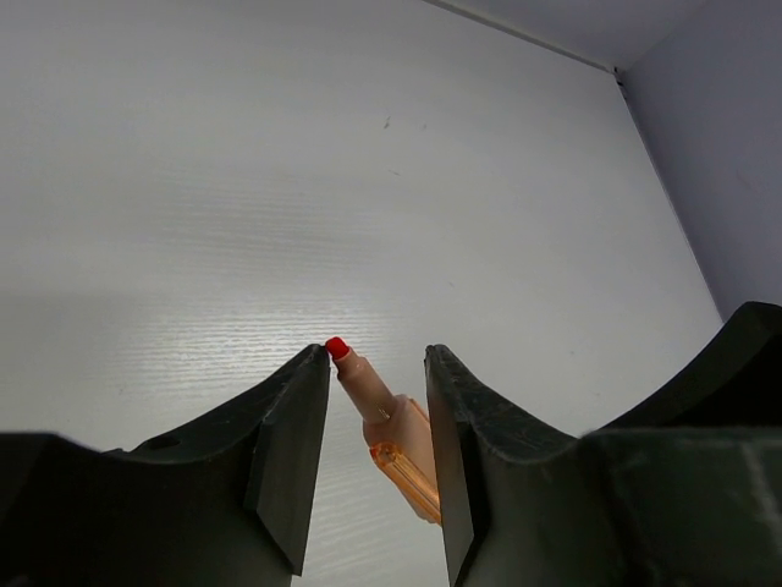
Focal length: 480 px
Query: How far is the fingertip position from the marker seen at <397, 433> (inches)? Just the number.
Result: 1.0
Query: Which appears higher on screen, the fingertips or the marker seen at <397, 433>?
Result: the fingertips
